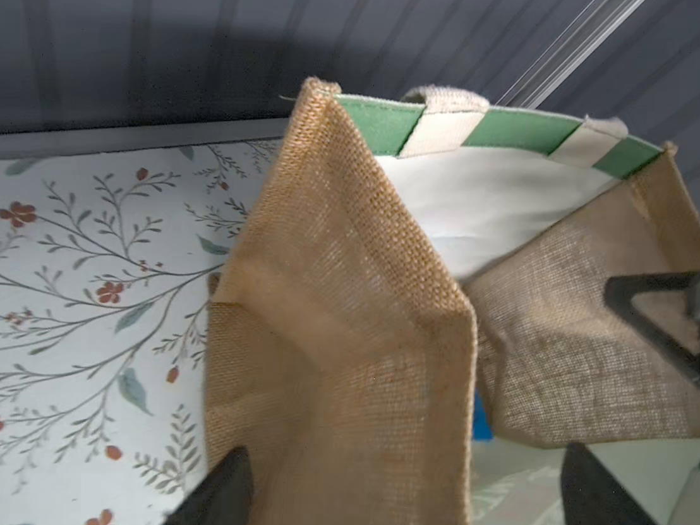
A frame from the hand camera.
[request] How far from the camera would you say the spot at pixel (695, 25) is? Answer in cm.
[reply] Looks like 44.2 centimetres.
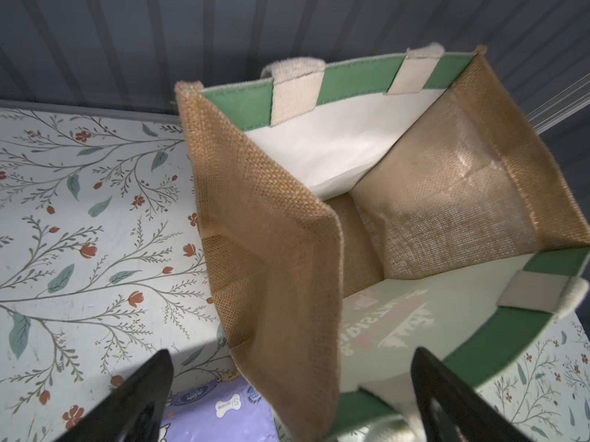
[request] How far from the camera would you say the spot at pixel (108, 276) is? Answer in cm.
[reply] Looks like 27.4 centimetres.
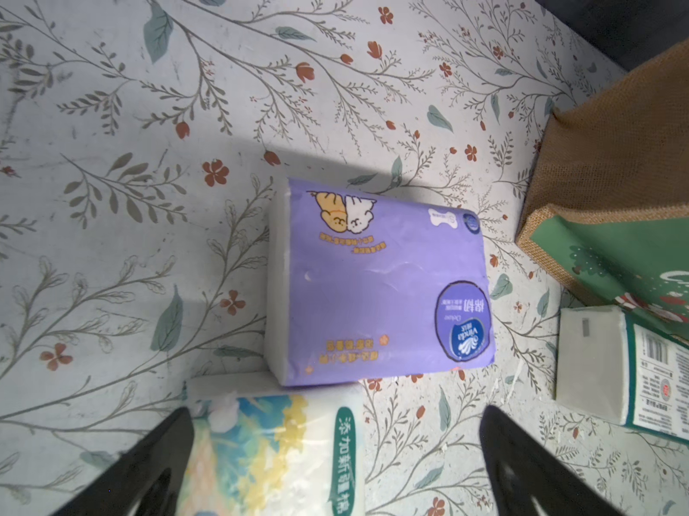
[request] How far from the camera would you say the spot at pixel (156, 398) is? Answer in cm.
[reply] Looks like 15.7 centimetres.
